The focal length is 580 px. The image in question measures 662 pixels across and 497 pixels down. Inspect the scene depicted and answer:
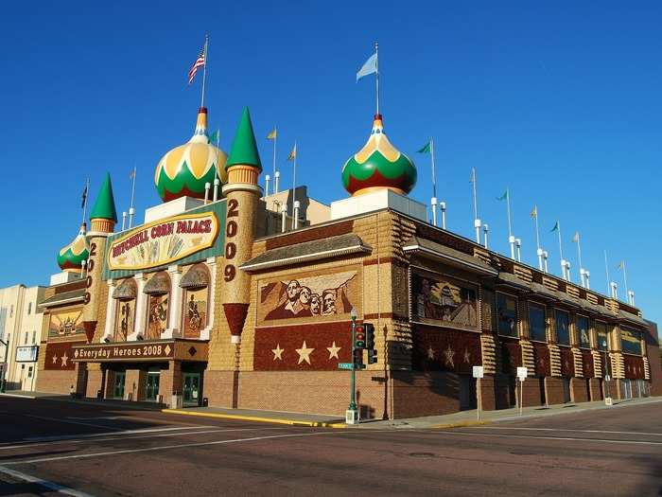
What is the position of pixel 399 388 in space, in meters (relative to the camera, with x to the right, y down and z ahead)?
(3.53, 7.20, 29.72)

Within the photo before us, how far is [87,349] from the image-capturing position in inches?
1813

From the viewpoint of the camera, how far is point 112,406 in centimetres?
3791

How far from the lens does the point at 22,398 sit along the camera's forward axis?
4816cm

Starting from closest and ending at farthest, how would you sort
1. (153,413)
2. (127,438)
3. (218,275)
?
1. (127,438)
2. (153,413)
3. (218,275)

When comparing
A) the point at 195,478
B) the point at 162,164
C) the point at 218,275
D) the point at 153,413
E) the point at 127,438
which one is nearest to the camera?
the point at 195,478

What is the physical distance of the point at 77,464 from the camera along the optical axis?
13422 millimetres

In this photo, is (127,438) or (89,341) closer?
(127,438)

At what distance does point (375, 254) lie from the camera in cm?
3131

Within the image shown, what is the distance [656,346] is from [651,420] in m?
46.3

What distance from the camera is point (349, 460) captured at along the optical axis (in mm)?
13969

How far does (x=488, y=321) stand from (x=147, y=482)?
30113 millimetres

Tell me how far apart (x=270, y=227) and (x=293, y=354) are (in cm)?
1076

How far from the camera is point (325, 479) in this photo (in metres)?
11.4

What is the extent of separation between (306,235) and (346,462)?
74.6 feet

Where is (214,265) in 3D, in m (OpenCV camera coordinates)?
(-8.01, 1.17, 39.62)

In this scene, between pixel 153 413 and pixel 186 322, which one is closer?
pixel 153 413

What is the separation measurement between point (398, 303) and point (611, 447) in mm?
14474

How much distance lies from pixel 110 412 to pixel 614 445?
25.5 m

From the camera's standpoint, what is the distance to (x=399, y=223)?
31781 millimetres

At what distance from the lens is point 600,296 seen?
58.8 meters

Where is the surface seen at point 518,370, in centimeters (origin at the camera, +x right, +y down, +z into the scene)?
(1072, 696, 3300)

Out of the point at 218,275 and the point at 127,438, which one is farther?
the point at 218,275
